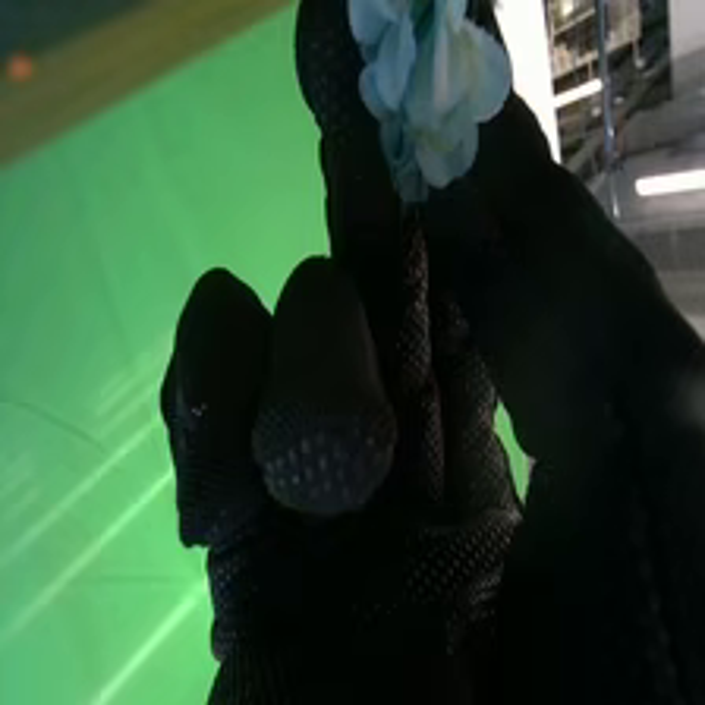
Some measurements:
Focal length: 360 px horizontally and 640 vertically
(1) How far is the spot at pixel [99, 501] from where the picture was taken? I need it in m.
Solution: 0.615 m.
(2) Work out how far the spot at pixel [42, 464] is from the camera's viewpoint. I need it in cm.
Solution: Maybe 58.7 cm.
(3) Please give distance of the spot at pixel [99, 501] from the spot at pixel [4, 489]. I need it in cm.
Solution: Straight line: 13.3 cm.
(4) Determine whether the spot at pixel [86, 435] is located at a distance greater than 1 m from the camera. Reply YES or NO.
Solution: NO.
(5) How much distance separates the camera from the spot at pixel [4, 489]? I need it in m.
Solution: It's about 0.578 m away.
